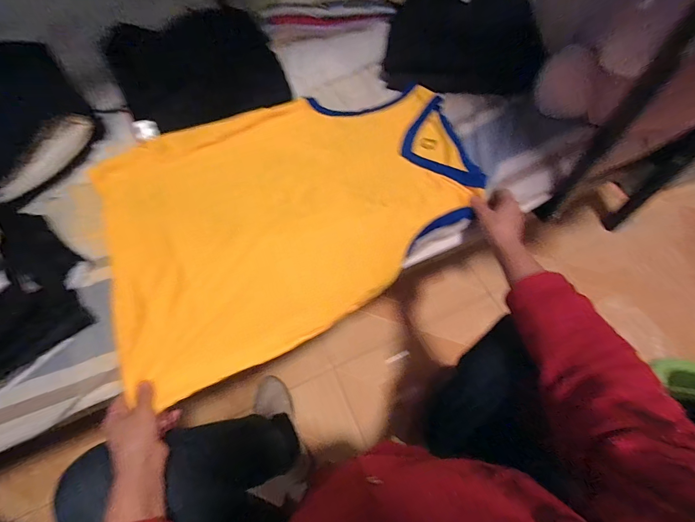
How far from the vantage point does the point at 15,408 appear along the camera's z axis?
1.471ft

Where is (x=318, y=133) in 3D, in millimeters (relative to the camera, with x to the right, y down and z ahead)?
(-56, -243, 624)

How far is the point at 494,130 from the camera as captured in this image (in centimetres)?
60.3

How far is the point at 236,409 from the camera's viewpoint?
80.4 cm

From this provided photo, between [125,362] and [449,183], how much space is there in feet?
1.859

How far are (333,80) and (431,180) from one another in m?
0.336

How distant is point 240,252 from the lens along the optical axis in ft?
1.805

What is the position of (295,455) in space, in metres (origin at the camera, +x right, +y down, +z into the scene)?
(-0.112, 0.418, 0.700)

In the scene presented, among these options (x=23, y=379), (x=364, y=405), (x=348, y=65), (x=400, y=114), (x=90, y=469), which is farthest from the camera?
(x=364, y=405)

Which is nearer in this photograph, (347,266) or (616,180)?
(347,266)

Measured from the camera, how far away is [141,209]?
54.9cm

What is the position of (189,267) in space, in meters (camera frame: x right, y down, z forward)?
(-0.252, 0.011, 0.519)

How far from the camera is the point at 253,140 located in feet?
2.045

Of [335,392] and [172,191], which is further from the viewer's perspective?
[335,392]

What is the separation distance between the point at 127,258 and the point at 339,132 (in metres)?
0.424

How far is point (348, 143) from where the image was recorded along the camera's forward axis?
2.011ft

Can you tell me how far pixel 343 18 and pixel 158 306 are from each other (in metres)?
0.720

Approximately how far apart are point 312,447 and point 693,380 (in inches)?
29.67

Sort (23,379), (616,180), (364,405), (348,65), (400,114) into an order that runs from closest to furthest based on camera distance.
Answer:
(23,379), (400,114), (348,65), (364,405), (616,180)

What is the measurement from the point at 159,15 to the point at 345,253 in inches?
29.87

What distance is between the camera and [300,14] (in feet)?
2.394

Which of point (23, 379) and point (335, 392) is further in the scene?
point (335, 392)

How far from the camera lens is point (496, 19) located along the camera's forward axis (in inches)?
27.49
